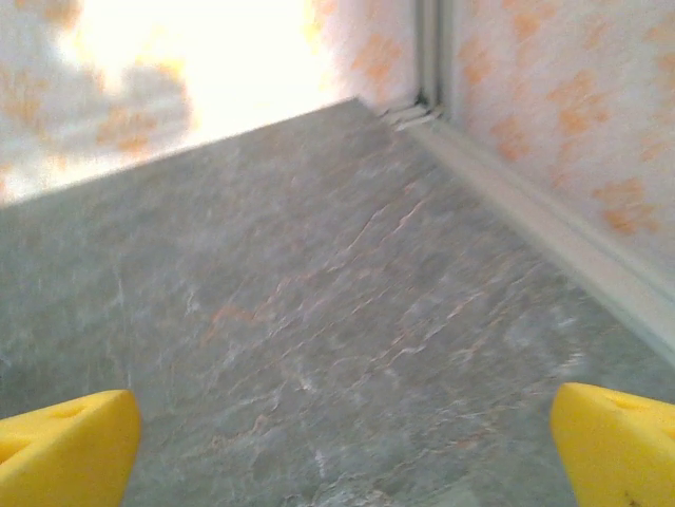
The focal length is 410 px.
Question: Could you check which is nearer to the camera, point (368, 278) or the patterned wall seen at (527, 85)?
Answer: It's point (368, 278).

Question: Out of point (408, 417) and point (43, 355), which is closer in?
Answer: Should be point (408, 417).

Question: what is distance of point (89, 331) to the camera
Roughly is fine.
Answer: 27 centimeters, roughly.

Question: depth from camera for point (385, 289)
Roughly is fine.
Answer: Approximately 26 centimeters.

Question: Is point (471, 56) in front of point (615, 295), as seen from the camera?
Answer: no

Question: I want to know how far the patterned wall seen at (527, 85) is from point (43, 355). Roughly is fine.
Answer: Close to 44 centimeters.

